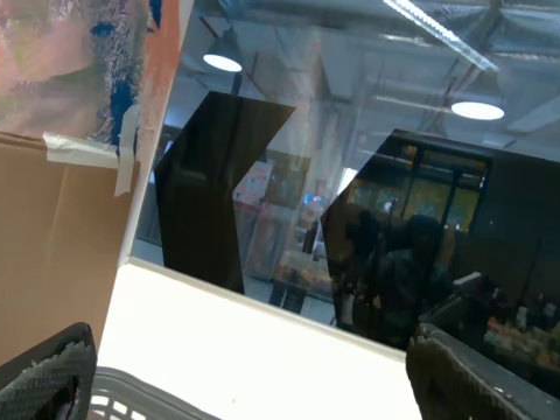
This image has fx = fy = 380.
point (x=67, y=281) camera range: 70 centimetres
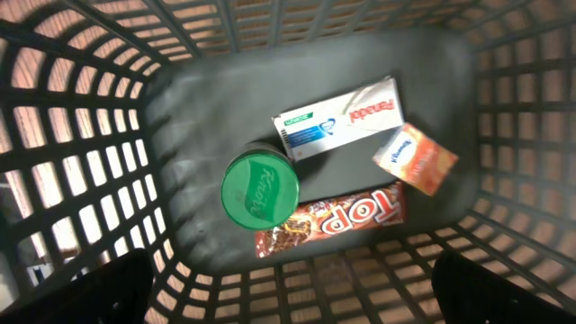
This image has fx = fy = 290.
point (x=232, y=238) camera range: 33 centimetres
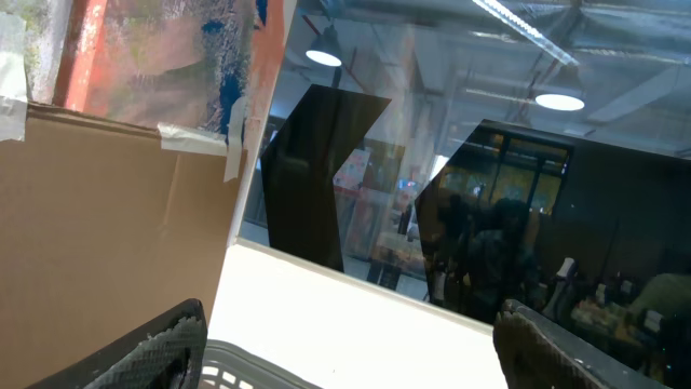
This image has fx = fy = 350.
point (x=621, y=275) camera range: 70 centimetres
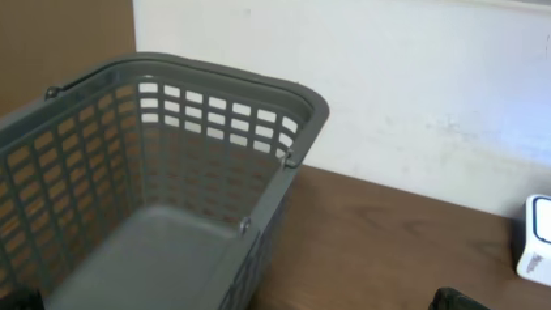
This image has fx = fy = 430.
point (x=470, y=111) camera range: 74 centimetres
